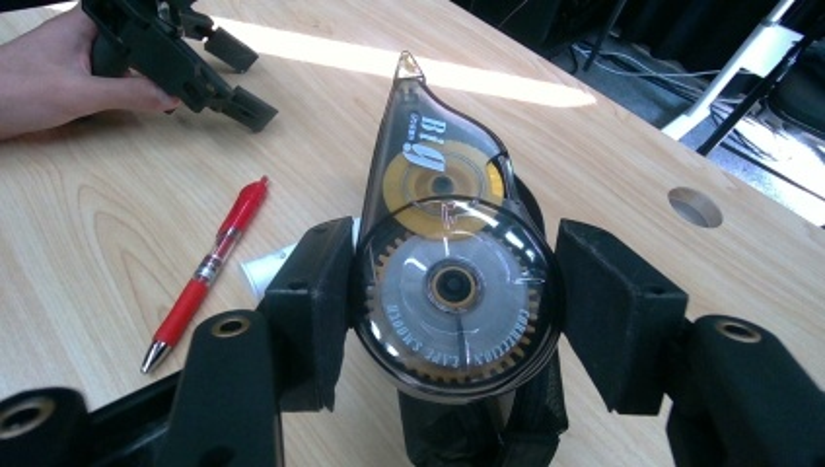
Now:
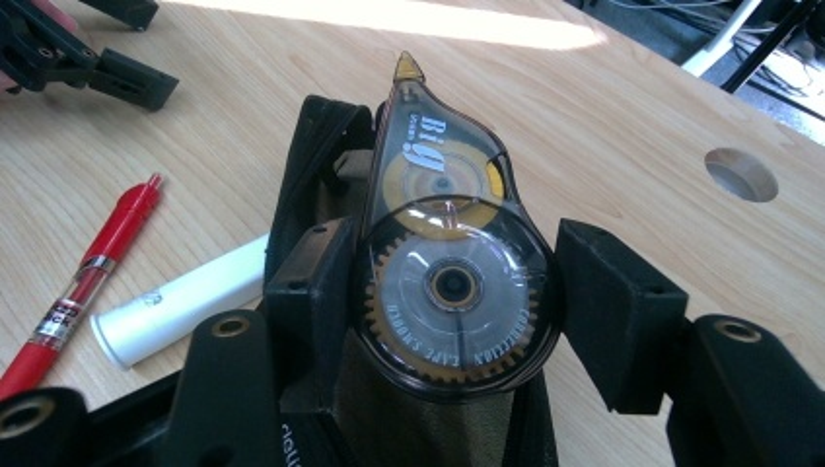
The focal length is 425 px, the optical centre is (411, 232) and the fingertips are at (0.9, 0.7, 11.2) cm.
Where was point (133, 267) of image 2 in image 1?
[251, 240]
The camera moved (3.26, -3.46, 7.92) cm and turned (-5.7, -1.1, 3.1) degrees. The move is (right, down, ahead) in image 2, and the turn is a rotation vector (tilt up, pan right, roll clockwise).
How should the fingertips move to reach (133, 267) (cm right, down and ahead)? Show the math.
Same point in image 1: (251, 240)
Lens distortion: small
Without the rotation = (251, 240) rotated by (5.7, 1.1, -3.1) degrees = (259, 206)
Disparity in x = 259 - 133 = 126 px
Pixels from centre = 259 - 411 = -152 px
Depth = (focal length * move right - pixels from centre * move ahead) / disparity = (425 * 3.26 - (-152) * 7.92) / 126 = (1385.5 - (-1203.84)) / 126 = 2589.34 / 126 = 20.6 cm
Right of the camera = (x - centre x) * depth / focal length = (133 - 411) * 20.6 / 425 = -13.5 cm
Down from the camera = (y - centre y) * depth / focal length = (267 - 232) * 20.6 / 425 = 1.7 cm
From the fingertips = (right, down, depth) - fingertips = (-13.5, 1.7, 20.6) - (0.9, 0.7, 11.2) = (-14.4, 1.0, 9.4) cm
If I closed now, would that point be between the fingertips? no
